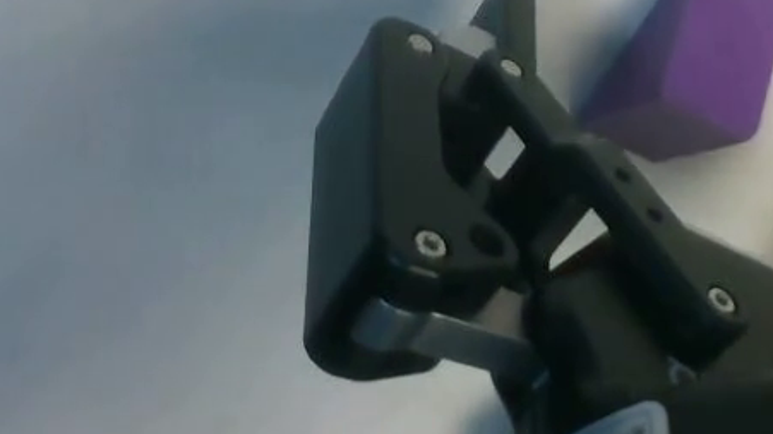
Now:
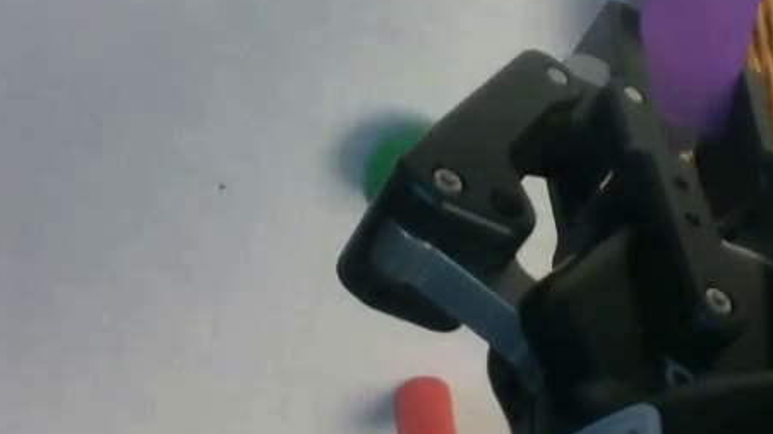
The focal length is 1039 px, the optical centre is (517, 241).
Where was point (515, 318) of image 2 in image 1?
moved
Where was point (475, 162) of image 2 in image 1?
moved
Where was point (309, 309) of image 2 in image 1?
out of view
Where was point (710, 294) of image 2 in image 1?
moved
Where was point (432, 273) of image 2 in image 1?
moved
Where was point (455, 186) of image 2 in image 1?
moved
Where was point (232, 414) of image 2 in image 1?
out of view
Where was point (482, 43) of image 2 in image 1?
hidden
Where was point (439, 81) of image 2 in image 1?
hidden
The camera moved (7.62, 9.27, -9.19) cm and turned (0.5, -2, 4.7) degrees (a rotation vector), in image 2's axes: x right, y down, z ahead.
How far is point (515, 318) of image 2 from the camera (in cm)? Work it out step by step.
Same point in image 1: it moved, so can't triangulate
Depth ≈ 14.7 cm
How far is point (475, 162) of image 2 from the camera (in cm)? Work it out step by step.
Same point in image 1: it moved, so can't triangulate
Depth ≈ 15.7 cm
